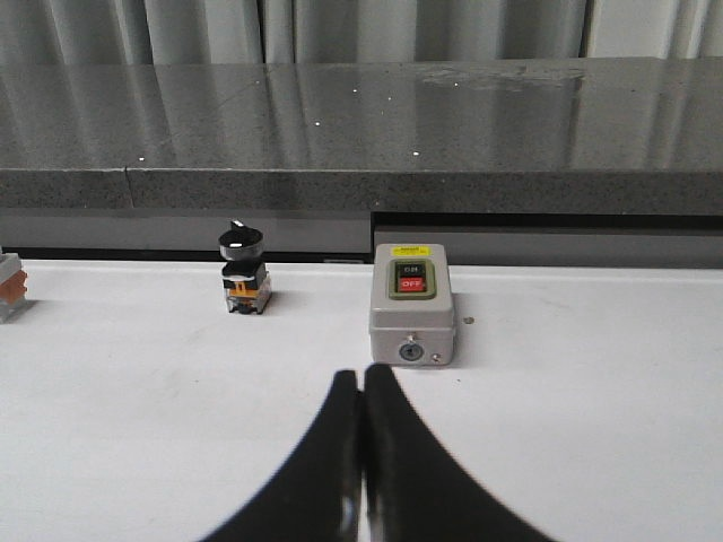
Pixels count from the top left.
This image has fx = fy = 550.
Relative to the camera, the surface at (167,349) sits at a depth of 42.8 centimetres.
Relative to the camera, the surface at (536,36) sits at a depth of 104.8 centimetres.
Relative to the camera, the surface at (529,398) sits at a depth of 36.6 centimetres.
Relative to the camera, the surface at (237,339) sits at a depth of 43.6 centimetres.
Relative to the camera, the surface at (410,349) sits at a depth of 38.7 centimetres.
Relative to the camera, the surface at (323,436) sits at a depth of 8.4 centimetres.
